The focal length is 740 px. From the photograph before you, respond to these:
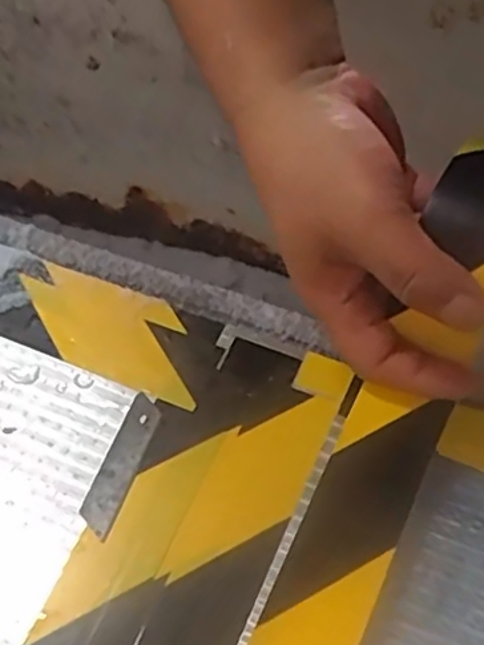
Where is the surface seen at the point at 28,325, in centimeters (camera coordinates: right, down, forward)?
(-11.4, 0.2, 39.6)

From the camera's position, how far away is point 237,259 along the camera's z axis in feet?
2.108

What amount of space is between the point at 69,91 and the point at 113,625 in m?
0.393

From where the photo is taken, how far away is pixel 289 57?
30.0 centimetres

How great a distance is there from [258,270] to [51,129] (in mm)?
198

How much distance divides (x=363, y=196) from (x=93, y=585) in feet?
0.648

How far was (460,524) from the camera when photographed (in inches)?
13.00

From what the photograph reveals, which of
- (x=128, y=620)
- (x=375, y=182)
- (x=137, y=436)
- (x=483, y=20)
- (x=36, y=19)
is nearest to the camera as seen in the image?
(x=375, y=182)

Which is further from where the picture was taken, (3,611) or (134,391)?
(134,391)

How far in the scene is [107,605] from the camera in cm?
31.0

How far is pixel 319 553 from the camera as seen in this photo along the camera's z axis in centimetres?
29.6

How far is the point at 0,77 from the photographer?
57.3 cm

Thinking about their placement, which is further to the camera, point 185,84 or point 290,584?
point 185,84

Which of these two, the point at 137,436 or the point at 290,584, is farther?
the point at 137,436

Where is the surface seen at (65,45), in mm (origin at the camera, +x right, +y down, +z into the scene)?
(-120, -184, 529)

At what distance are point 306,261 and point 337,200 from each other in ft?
0.107

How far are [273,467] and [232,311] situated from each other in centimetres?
10.4

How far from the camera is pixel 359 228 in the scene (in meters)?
0.280

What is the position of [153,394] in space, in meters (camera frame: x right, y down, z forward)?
(-0.045, 0.037, 0.370)

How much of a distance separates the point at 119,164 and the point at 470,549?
407mm

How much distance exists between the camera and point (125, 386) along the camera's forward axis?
14.69 inches

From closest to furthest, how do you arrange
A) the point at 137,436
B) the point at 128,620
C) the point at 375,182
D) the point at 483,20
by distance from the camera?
the point at 375,182, the point at 128,620, the point at 137,436, the point at 483,20

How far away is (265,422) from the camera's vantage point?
36.1 centimetres
